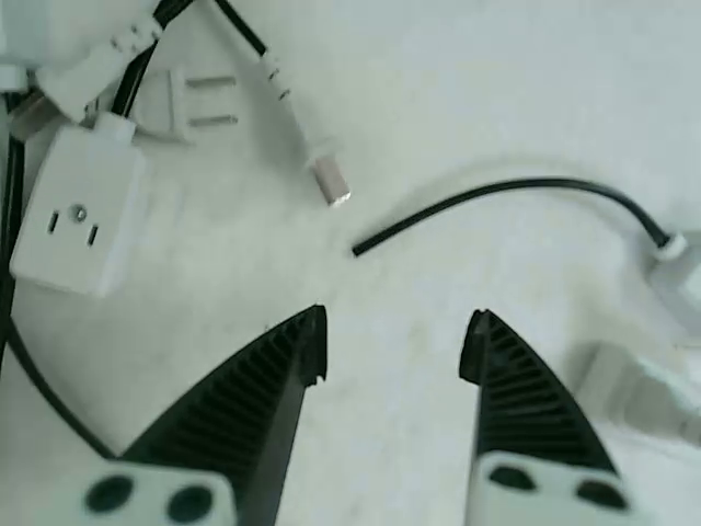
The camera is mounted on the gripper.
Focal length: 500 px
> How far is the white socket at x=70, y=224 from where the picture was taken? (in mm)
Depth: 159 mm.
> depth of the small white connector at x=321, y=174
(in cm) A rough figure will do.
The camera is 18 cm from the small white connector at x=321, y=174.
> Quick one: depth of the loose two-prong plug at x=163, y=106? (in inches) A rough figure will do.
7 in.
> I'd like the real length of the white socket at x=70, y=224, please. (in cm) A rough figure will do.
6 cm.
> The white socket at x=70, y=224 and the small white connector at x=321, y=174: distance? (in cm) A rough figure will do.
It's about 8 cm.
